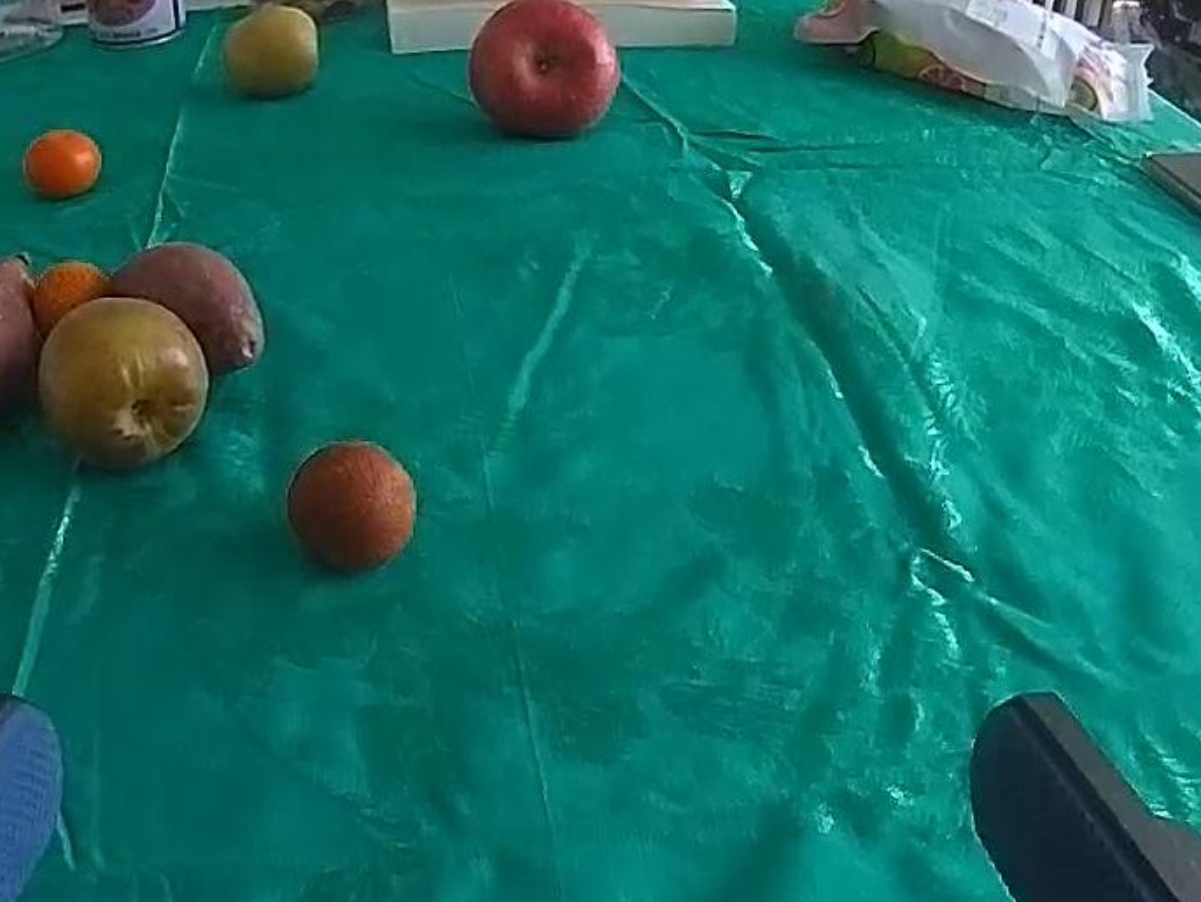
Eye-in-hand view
Q: How wide do my fingers need to spread to hold the lone orange fruit?
A: about 3.3 centimeters
Q: Depth to the lone orange fruit, please.
A: about 26.1 centimeters
Q: Out of the brown pear and the red apple, which is closer in?
A: the brown pear
Q: I'd like the distance from the camera to the green tablecloth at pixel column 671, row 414.
A: about 32.6 centimeters
